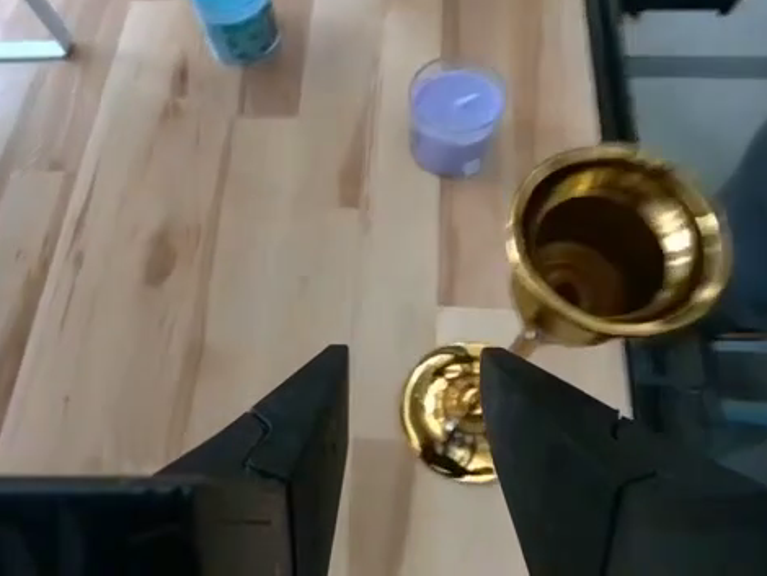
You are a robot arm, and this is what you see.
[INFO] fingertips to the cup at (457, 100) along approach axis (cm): 20.9
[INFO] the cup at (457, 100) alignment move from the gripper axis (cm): right: 3.9, then up: 5.3
